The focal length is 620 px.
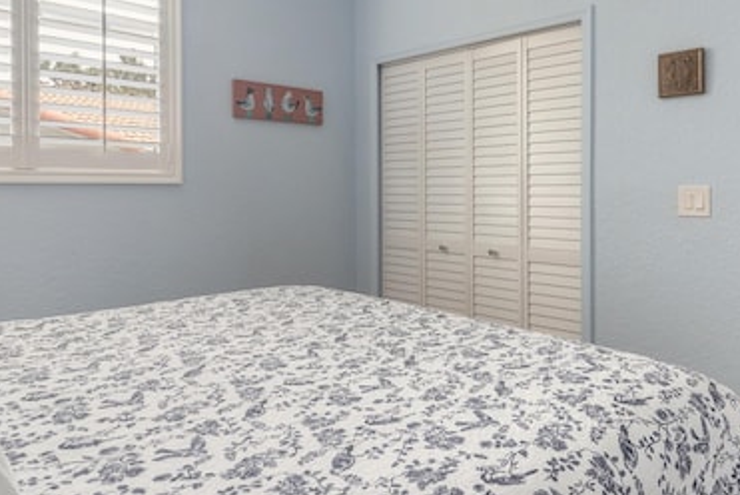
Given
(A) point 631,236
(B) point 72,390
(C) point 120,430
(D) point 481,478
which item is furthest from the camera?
(A) point 631,236

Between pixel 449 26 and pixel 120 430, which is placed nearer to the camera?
pixel 120 430

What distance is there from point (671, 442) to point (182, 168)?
248 cm

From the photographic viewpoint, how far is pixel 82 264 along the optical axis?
9.14ft

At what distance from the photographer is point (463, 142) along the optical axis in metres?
3.13

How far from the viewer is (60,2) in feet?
8.57

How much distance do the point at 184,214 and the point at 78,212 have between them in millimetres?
450

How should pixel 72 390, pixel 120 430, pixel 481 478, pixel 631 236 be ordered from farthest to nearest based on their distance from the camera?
pixel 631 236 > pixel 72 390 > pixel 120 430 > pixel 481 478

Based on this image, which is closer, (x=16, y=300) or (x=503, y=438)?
(x=503, y=438)

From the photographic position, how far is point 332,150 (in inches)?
141

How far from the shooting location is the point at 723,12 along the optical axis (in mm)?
2059

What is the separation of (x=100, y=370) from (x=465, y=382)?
0.80 meters

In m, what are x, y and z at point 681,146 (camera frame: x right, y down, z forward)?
(1.20, -0.38, 2.23)

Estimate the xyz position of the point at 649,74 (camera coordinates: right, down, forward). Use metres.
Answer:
(1.12, -0.69, 2.30)

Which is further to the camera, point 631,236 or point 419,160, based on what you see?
point 419,160

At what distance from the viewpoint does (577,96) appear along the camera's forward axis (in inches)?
102

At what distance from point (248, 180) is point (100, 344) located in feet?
5.50

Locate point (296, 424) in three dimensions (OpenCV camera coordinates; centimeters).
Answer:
(-12, 29, 109)

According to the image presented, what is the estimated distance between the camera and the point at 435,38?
10.3ft

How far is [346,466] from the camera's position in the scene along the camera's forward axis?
929mm

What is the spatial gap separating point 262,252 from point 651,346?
1950 mm

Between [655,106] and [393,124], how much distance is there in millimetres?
1564

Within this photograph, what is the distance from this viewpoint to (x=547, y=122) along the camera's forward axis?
274 centimetres
